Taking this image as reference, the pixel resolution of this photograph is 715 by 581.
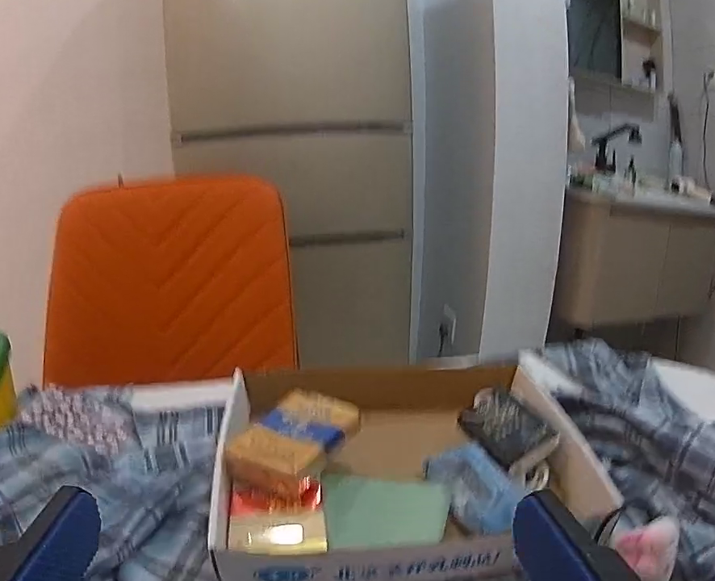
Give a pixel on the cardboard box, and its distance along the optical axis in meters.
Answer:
(370, 565), 0.228 meters

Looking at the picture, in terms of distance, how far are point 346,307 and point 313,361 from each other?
154mm

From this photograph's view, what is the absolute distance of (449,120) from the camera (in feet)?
4.660

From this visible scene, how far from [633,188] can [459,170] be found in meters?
0.711

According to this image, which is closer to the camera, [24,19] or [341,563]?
[341,563]

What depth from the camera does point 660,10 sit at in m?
1.584

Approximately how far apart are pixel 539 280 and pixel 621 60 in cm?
105.1

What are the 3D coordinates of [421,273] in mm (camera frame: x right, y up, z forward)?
(228, 63, 1753)

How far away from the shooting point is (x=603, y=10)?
151.8cm

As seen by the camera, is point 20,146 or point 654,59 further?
point 654,59

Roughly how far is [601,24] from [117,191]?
180.4 centimetres

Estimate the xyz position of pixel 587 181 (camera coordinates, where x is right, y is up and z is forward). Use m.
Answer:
(0.671, 0.329, 1.310)

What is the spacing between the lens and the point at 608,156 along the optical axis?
1.717 metres

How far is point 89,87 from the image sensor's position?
1258 millimetres

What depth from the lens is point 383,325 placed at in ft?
3.902

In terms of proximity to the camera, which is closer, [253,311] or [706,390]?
[706,390]

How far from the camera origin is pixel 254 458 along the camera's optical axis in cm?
27.2

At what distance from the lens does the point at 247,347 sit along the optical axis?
623mm
